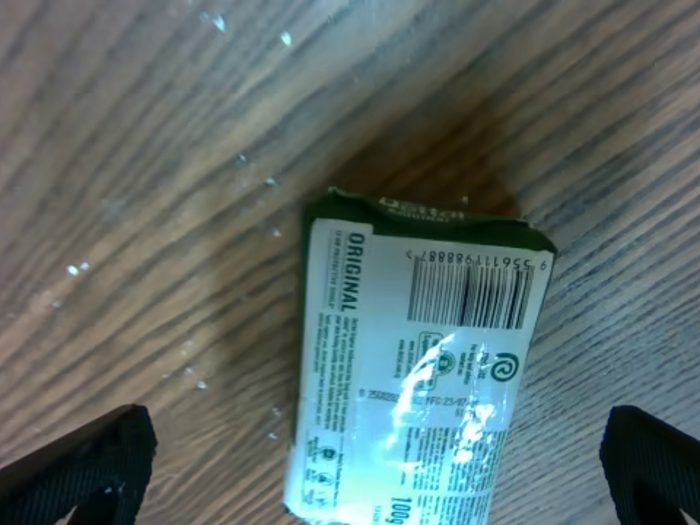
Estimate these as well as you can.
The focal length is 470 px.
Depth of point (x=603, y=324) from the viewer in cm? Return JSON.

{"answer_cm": 12.9}

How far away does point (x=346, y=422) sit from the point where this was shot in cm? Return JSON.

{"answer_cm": 11.4}

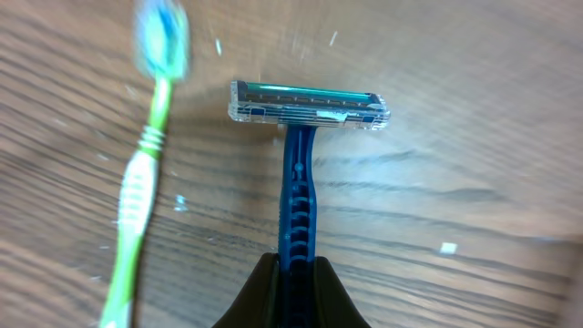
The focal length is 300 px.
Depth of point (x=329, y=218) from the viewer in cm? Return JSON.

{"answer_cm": 14.9}

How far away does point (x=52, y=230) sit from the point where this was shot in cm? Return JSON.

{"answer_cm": 14.7}

